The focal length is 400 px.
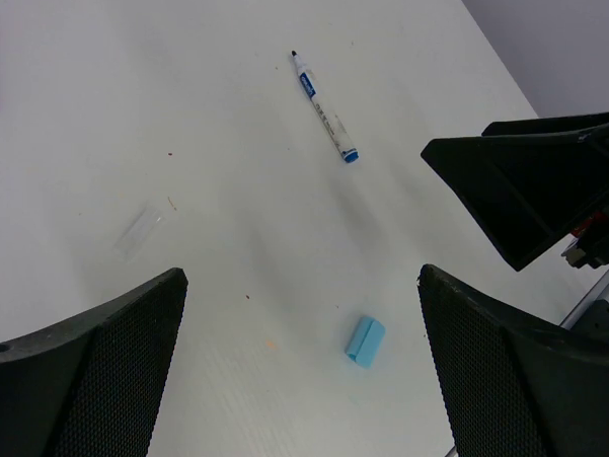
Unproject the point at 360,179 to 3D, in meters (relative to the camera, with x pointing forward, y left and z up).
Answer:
(0.416, -0.058, 0.051)

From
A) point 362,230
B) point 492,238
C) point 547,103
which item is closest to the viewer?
point 492,238

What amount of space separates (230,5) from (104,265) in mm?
310

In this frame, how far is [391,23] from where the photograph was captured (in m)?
0.54

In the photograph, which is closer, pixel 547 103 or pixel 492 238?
pixel 492 238

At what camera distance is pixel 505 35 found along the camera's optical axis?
666 mm

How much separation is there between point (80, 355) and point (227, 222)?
259mm

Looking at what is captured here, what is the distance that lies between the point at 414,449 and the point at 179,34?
1.438 ft

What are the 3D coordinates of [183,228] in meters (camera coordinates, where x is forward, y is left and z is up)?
(0.320, 0.097, 0.000)

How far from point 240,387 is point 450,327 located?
219mm

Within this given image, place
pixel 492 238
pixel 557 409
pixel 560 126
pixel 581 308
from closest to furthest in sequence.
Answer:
pixel 557 409 < pixel 492 238 < pixel 560 126 < pixel 581 308

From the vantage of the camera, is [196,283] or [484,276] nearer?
[196,283]

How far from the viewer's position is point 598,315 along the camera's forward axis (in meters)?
0.50

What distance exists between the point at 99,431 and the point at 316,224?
296 mm

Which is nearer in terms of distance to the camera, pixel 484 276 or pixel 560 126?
pixel 560 126

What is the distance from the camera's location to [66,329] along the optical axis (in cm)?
8.9

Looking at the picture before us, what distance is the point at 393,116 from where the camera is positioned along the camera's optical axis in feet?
1.55

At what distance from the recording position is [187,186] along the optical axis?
0.33 metres

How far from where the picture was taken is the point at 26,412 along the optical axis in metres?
0.07

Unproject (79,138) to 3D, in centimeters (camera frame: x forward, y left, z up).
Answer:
(30.9, 17.7, 7.1)

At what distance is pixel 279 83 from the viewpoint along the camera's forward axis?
0.41 meters

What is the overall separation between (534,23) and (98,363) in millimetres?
770

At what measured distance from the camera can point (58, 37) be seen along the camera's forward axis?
0.33m
